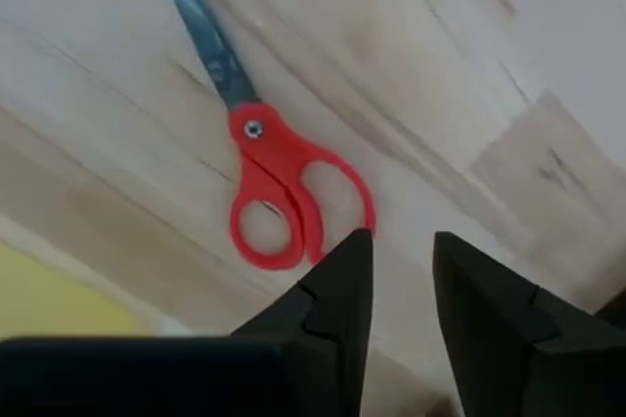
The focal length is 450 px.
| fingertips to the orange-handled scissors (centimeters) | 7.8 |
